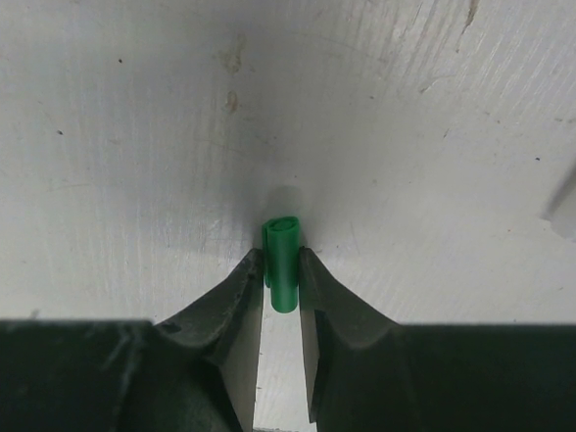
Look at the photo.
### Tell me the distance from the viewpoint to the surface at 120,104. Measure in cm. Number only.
11.4

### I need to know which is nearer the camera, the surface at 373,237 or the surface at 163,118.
surface at 163,118

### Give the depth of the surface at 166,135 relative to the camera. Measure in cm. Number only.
12.0

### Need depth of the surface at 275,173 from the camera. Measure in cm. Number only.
12.8

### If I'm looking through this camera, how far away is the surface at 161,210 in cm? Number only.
13.6

